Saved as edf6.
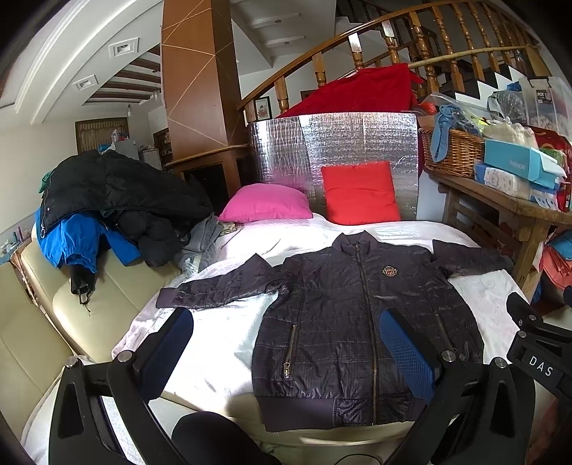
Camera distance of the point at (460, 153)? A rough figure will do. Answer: about 658 mm
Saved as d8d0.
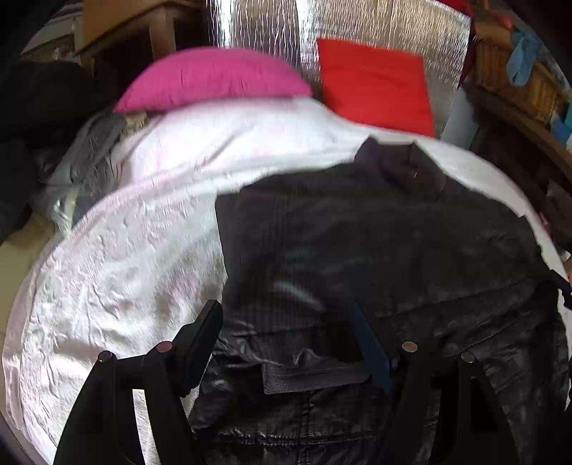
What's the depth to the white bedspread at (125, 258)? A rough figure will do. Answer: about 259 mm
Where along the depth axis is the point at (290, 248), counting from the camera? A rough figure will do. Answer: about 199 mm
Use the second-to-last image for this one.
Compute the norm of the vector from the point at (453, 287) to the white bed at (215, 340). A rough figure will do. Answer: about 630 mm
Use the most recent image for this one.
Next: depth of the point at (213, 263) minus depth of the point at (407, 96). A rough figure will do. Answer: about -247 mm
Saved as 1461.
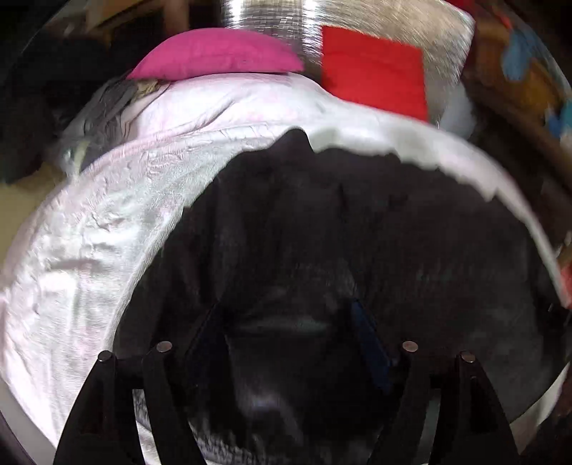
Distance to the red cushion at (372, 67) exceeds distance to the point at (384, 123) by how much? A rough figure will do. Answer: about 127 mm
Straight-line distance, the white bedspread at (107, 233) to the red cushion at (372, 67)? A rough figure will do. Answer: about 830 mm
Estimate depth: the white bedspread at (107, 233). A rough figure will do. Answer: about 178 mm
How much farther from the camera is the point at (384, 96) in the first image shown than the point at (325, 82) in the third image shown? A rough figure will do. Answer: 385 mm
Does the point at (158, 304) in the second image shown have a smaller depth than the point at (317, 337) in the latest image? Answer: no
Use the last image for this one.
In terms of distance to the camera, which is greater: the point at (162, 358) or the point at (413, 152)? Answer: the point at (413, 152)
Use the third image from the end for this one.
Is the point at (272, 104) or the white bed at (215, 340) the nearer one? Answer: the white bed at (215, 340)
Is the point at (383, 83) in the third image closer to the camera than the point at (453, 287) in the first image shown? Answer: no
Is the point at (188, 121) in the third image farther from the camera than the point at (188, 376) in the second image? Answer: yes
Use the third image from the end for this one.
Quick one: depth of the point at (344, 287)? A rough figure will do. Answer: about 582 mm
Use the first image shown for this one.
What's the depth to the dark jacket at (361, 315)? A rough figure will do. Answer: about 456 mm
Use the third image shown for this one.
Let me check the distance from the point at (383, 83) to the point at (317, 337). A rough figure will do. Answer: about 772 mm
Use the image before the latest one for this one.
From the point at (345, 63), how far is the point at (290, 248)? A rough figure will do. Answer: about 701 mm
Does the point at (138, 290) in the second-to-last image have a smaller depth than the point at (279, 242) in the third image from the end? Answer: yes
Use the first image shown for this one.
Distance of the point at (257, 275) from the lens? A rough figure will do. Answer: about 617 mm
